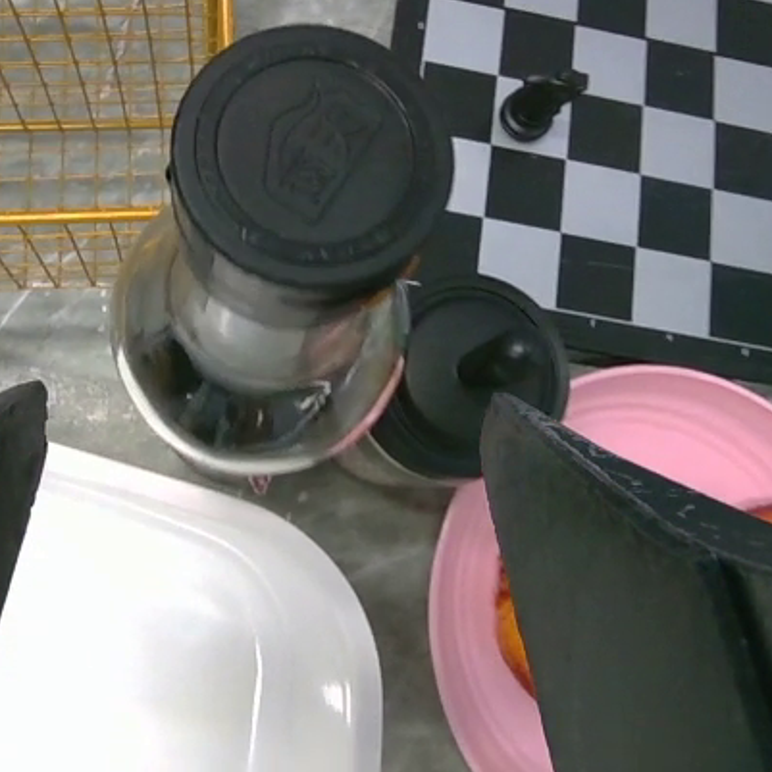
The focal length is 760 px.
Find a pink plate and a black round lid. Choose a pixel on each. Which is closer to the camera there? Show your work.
Pink plate: at (690, 426), depth ≈ 33.0 cm
Black round lid: at (308, 172), depth ≈ 8.0 cm
Comparison: 8.0 < 33.0
Closer: black round lid
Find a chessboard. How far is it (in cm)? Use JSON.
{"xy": [707, 214], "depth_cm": 34.2}
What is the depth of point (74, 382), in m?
0.32
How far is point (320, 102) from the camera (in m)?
0.08
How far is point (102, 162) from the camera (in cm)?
33.9
